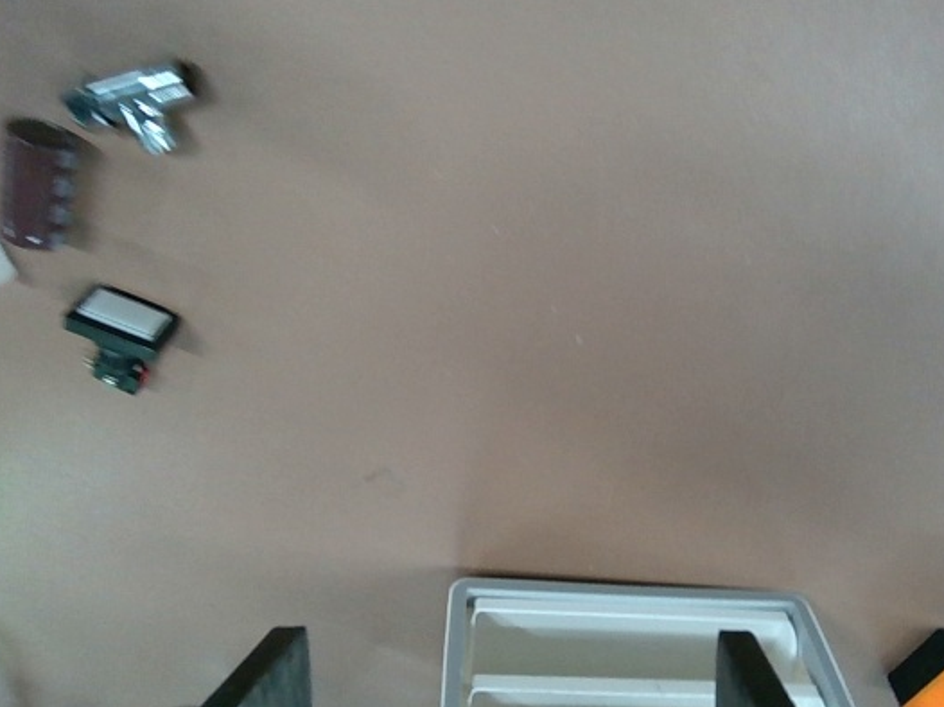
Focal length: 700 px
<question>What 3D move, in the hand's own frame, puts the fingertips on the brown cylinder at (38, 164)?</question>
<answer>Left 24.9 cm; up 16.7 cm; forward 19.5 cm</answer>
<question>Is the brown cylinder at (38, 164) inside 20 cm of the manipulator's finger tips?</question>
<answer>No</answer>
